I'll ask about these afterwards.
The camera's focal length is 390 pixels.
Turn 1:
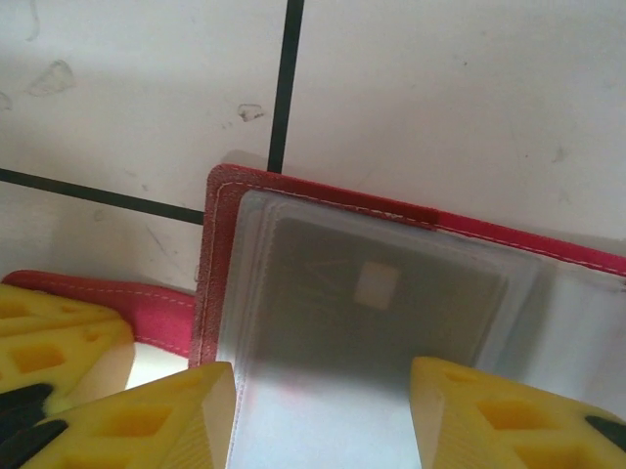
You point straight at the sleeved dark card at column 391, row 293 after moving 1.7 centimetres right and 1.8 centimetres up.
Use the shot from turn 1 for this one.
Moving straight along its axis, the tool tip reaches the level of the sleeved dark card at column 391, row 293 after 1.1 centimetres.
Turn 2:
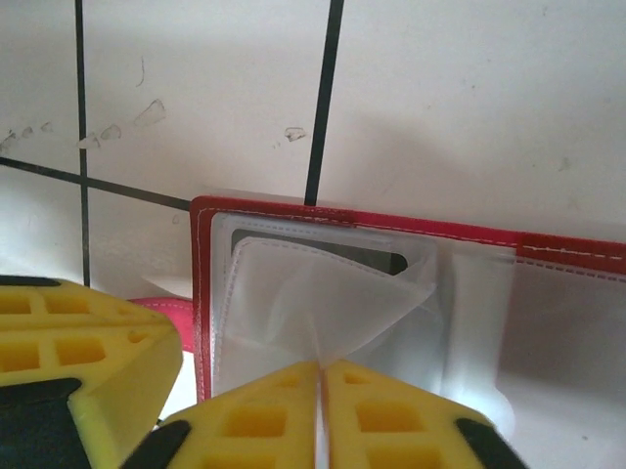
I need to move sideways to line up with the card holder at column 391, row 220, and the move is 2.0 centimetres right.
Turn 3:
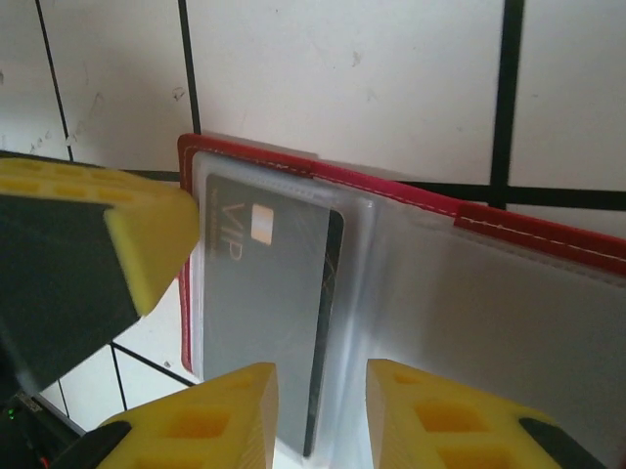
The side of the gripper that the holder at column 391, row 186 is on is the right.
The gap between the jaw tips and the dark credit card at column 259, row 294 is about 4.4 centimetres.
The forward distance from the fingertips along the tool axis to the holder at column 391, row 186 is 2.6 centimetres.
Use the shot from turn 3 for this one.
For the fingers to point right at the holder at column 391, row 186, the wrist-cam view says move up.
